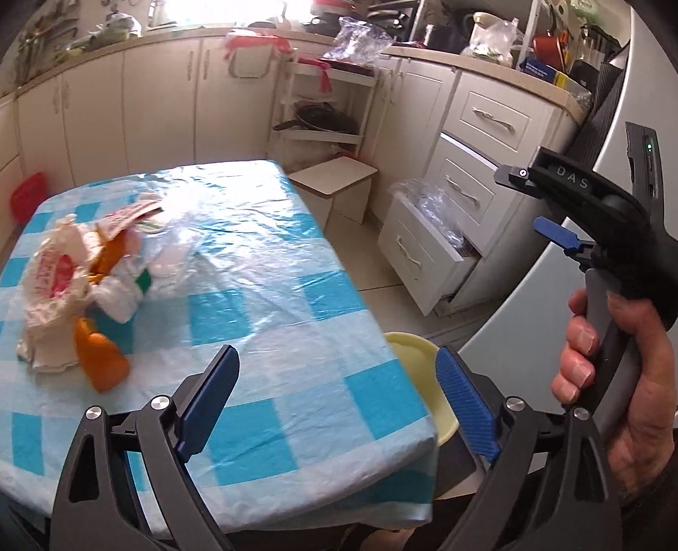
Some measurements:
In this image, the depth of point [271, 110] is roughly 101.5 centimeters.
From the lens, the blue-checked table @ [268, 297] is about 23.6 centimeters away.
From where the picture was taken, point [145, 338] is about 17.4 centimeters away.
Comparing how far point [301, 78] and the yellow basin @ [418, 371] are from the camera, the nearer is the yellow basin @ [418, 371].
